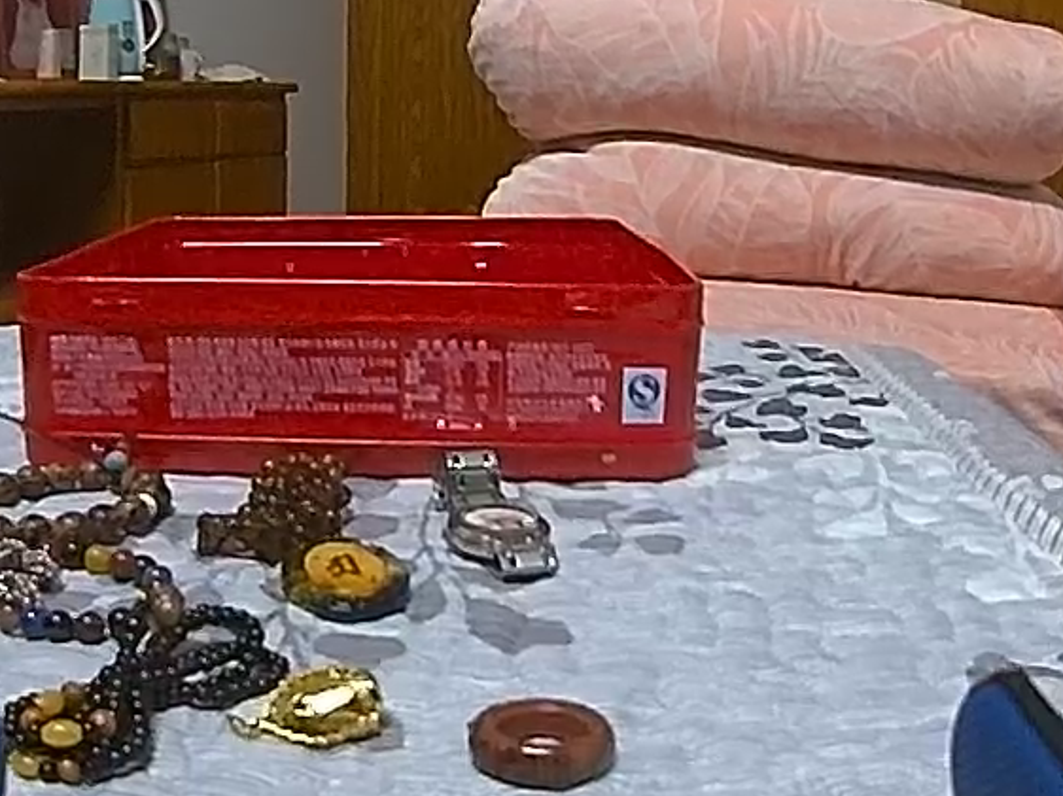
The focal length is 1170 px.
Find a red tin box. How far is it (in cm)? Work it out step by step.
Location: (195, 339)
Edges: (23, 344), (698, 348)
Apparent size = sqrt((698 - 23)^2 + (348 - 344)^2) = 675 px
Physical size ≈ 23.8 cm
Depth = focal length * physical size / apparent size = 1170 * 23.8 / 675 = 41.3 cm
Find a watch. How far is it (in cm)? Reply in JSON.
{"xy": [500, 536], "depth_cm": 33.5}
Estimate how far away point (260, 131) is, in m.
3.015
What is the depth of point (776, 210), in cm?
111.9
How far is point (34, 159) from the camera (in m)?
2.442
